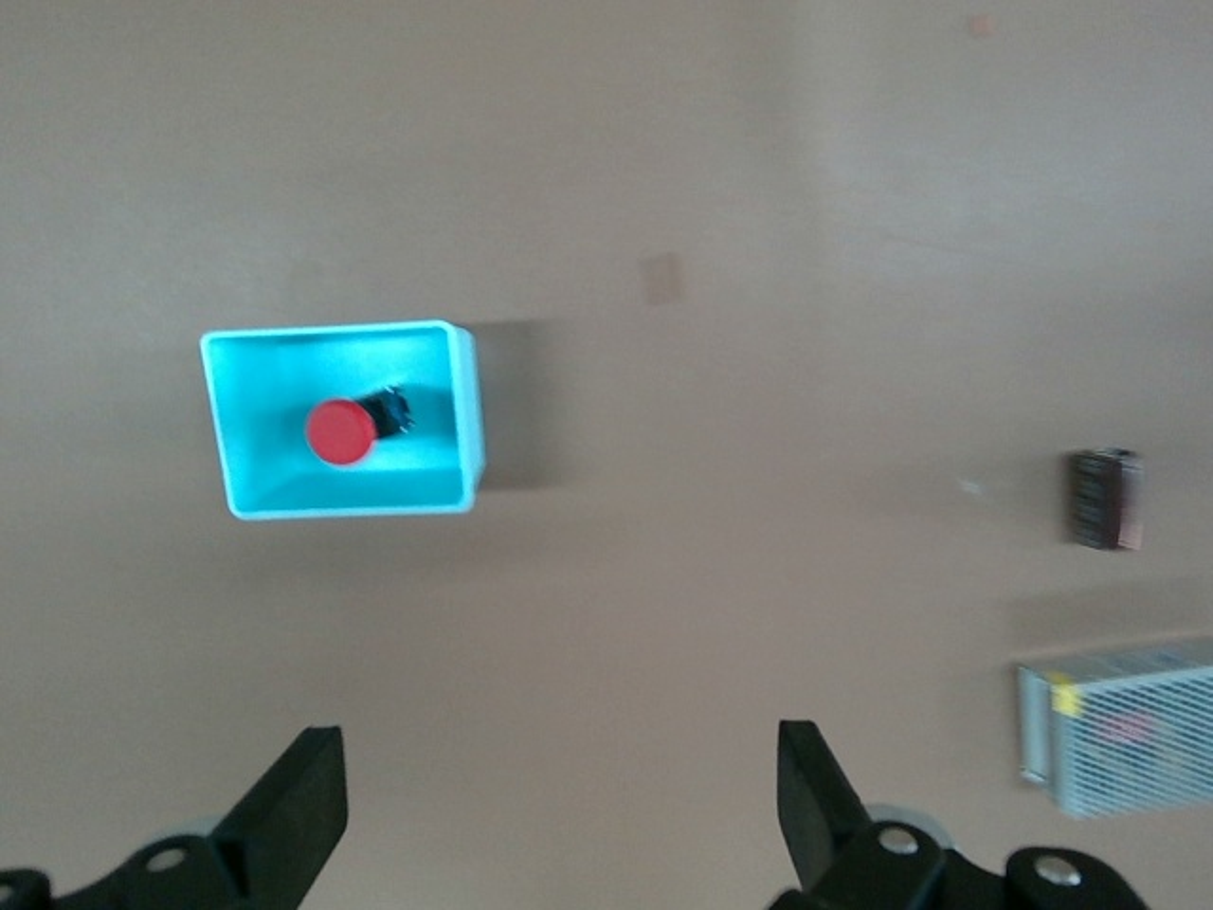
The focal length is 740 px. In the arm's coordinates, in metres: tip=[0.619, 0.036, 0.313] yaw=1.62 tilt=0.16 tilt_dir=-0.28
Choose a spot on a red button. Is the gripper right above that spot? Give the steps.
Red button: at (343, 436)
Where the gripper would land: (621, 439)
Gap right in the image ~ -0.151 m
Gap up in the image ~ 0.020 m
Image right, in the arm's axes = (cos(yaw), sin(yaw)) = (cos(1.62), sin(1.62)) = (-0.049, 0.999)
Image up, in the arm's axes = (-sin(yaw), cos(yaw)) = (-0.999, -0.049)
Move = gap right * image right + gap up * image up = -0.151 * (-0.049, 0.999) + 0.020 * (-0.999, -0.049) = (-0.013, -0.152) m
Target = tip + move = (0.619, 0.036) + (-0.013, -0.152) = (0.606, -0.116) m
Distance to move = sqrt((-0.013)**2 + (-0.152)**2) = 0.153 m
Lined up (within 0.02 m)? 0.153 >= 0.02, so no
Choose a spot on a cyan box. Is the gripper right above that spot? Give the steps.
Cyan box: at (268, 374)
Where the gripper would land: (621, 439)
Gap right in the image ~ -0.222 m
Gap up in the image ~ 0.050 m
Image right, in the arm's axes = (cos(yaw), sin(yaw)) = (cos(1.62), sin(1.62)) = (-0.049, 0.999)
Image up, in the arm's axes = (-sin(yaw), cos(yaw)) = (-0.999, -0.049)
Move = gap right * image right + gap up * image up = -0.222 * (-0.049, 0.999) + 0.050 * (-0.999, -0.049) = (-0.039, -0.224) m
Target = tip + move = (0.619, 0.036) + (-0.039, -0.224) = (0.580, -0.188) m
Distance to move = sqrt((-0.039)**2 + (-0.224)**2) = 0.227 m
Lined up (within 0.02 m)? 0.227 >= 0.02, so no
